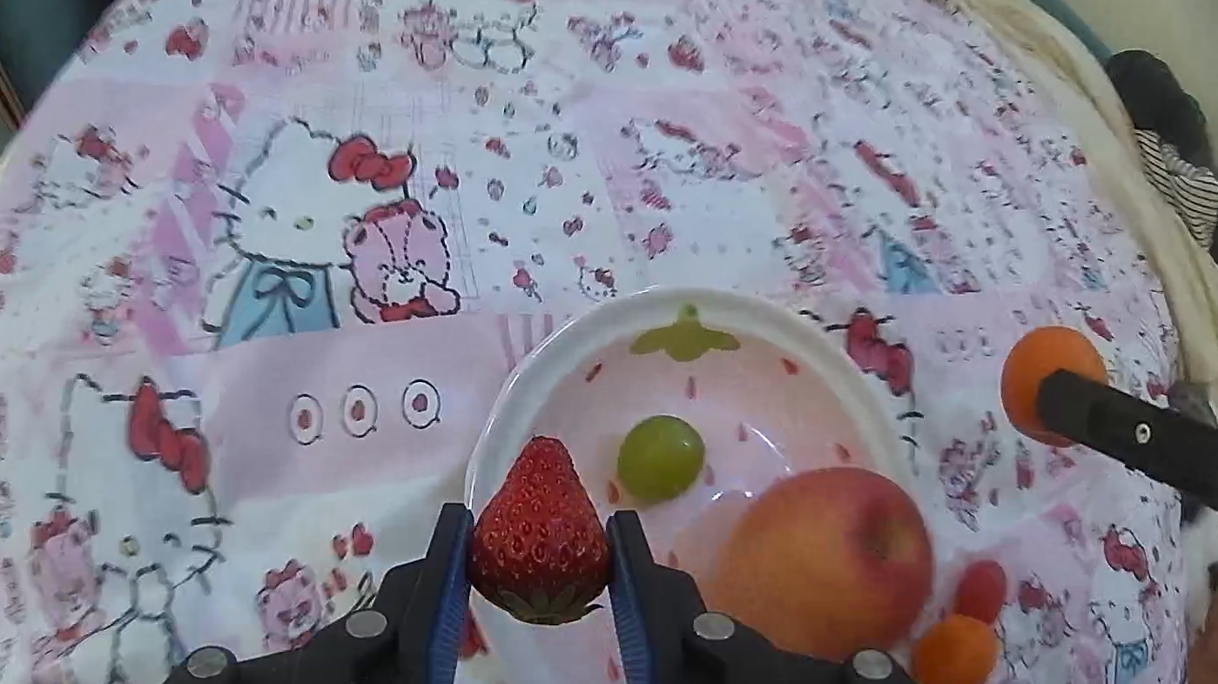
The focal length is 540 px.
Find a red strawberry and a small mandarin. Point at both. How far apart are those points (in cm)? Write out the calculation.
Red strawberry: pixel (539, 532), depth ≈ 10.6 cm
Small mandarin: pixel (954, 655), depth ≈ 16.1 cm
Difference in the image plane ≈ 20.5 cm
Depth difference = 16.1 − 10.6 = 5.5 cm
Total distance = √(difference in the image plane² + depth difference²) = √(20.5² + 5.5²) = 21.2 cm
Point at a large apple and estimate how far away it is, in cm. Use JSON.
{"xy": [826, 562], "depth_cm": 14.0}
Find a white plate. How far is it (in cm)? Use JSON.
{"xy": [761, 320], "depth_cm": 22.2}
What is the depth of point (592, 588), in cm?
10.4
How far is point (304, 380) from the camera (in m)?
0.188
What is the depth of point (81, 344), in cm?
16.1
